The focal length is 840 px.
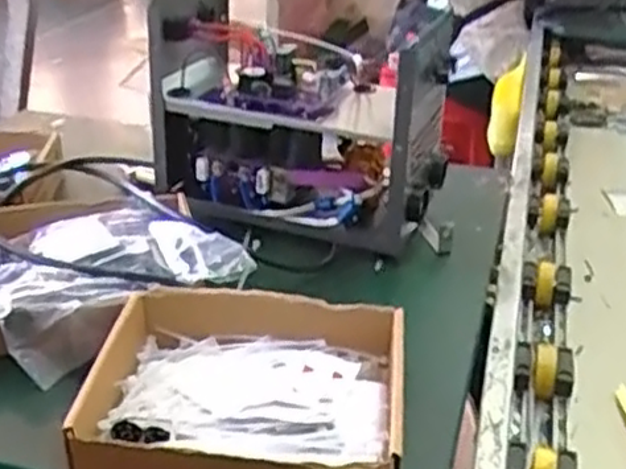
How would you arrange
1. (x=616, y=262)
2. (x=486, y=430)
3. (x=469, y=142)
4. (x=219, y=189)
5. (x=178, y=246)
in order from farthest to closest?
(x=469, y=142) > (x=616, y=262) > (x=219, y=189) > (x=178, y=246) > (x=486, y=430)

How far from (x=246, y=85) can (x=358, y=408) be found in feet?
1.230

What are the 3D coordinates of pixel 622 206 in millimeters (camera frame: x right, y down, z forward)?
(437, -39, 1186)

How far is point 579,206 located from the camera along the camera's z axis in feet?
3.791

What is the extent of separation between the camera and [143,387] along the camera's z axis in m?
0.606

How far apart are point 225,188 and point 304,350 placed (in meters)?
0.272

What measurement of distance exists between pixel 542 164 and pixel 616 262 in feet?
0.672

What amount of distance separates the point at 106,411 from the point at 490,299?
0.385m

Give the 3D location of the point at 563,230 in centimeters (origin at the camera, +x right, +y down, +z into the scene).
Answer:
(31.4, -0.5, 105.4)

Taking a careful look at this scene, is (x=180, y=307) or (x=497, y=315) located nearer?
(x=180, y=307)

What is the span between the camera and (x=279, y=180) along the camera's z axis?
88.2 cm

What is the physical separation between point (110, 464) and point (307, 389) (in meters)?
0.158

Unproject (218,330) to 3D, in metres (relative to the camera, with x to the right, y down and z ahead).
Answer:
(-0.076, 0.078, 0.677)

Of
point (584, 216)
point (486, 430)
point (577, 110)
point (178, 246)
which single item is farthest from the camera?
point (577, 110)

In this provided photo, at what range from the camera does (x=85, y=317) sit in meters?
0.664

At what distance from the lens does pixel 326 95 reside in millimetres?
889

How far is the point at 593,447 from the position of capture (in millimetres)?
726

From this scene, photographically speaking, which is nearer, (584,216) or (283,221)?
(283,221)

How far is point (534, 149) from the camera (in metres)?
1.208

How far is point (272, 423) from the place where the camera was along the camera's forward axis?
0.592m

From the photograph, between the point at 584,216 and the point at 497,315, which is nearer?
the point at 497,315

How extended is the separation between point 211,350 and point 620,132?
104.4cm

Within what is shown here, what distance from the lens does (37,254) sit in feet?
2.511
